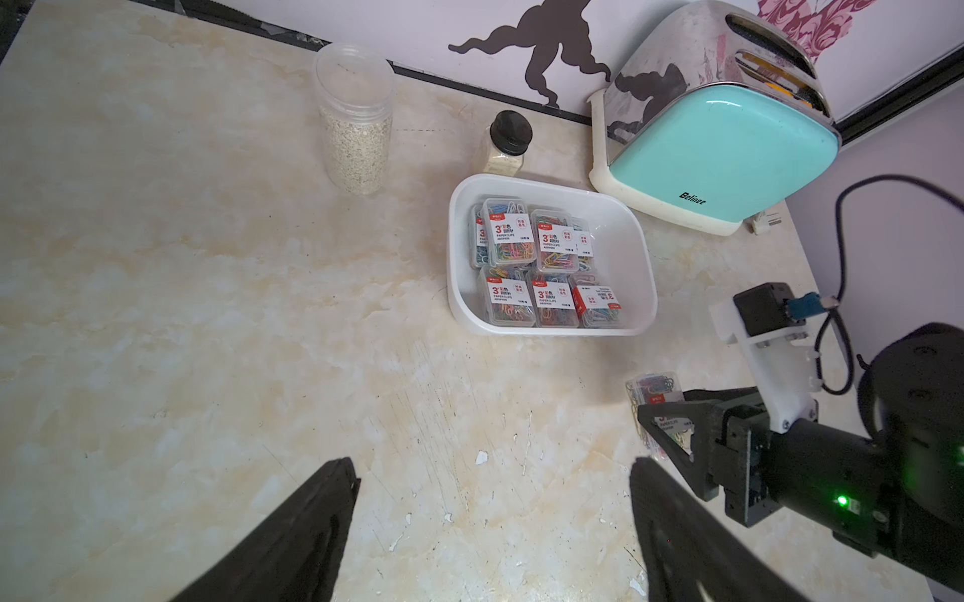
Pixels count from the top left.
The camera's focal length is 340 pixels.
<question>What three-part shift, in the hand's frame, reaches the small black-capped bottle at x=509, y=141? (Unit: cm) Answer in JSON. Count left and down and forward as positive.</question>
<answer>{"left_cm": -2.5, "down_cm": -6.2, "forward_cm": 29.6}</answer>
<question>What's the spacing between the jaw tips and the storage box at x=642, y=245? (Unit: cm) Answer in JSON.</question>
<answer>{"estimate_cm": 38.3}</answer>
